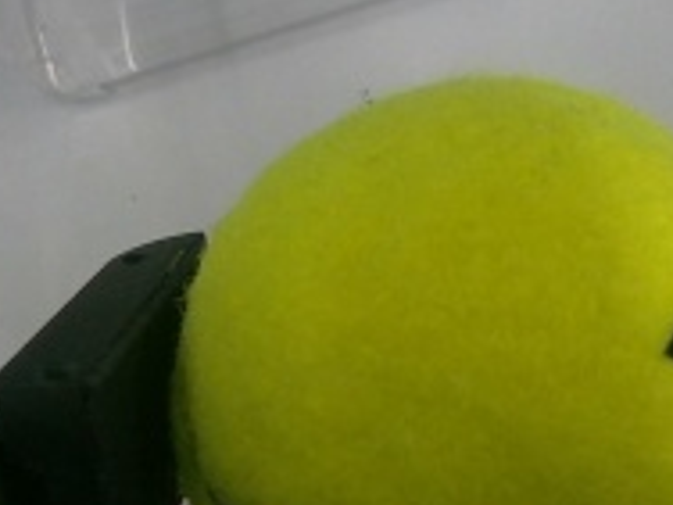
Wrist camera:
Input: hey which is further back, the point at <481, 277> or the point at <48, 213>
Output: point at <48, 213>
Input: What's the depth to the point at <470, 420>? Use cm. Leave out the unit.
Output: 6.3
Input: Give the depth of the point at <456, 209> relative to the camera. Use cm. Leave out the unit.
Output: 7.0
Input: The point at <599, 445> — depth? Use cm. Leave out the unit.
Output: 6.1
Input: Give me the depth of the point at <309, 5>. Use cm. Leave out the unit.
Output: 20.2
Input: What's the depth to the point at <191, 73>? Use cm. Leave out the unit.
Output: 20.5
